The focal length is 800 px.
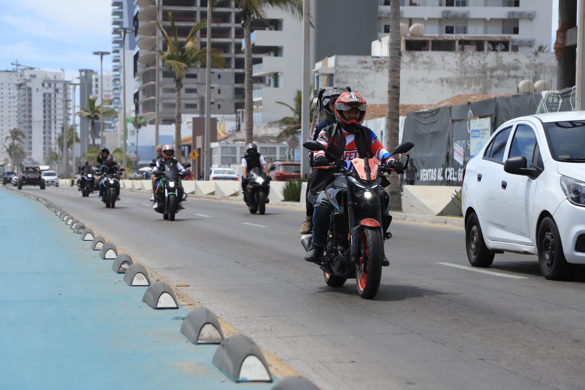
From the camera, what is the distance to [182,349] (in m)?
5.23

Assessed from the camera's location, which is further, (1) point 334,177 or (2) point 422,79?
(2) point 422,79

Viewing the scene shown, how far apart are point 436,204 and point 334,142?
13121 mm

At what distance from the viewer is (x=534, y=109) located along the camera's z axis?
77.9 ft

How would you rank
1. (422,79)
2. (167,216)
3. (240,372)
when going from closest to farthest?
1. (240,372)
2. (167,216)
3. (422,79)

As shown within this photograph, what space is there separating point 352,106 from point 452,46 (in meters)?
71.2

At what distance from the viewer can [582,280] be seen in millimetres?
8977

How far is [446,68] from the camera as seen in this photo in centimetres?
6197

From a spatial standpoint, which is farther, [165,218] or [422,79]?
[422,79]

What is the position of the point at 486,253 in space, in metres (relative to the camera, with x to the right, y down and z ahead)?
(2.49, 0.75, 10.26)

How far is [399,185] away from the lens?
23875 millimetres

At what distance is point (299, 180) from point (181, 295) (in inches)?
958

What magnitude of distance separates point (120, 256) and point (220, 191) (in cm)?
3179

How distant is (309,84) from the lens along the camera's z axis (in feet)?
107

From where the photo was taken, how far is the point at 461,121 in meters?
28.4

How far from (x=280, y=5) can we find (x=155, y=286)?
110 ft

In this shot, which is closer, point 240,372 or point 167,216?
point 240,372

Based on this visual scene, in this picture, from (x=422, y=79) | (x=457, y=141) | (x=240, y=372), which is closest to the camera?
(x=240, y=372)

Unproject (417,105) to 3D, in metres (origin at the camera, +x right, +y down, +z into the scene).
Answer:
(8.45, -6.07, 54.28)

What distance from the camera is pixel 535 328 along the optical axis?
6211 millimetres

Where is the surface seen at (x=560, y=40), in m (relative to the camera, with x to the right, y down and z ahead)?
(8.36, -4.82, 25.05)

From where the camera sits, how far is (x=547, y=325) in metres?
6.36

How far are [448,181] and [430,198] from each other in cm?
806
